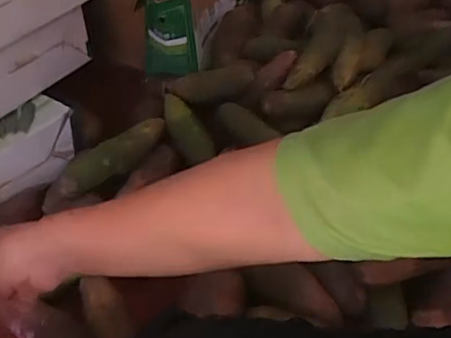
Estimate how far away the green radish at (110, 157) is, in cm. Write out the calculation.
Edge pixels: (57, 187), (162, 132)
Actual span ≈ 20.2 cm
Span in pixels = √((162 - 57)² + (187 - 132)²) = 119 px
Focal length ≈ 520 px
Distance = focal length × actual span / span in pixels = 520 × 20.2 / 119 = 88.3 cm
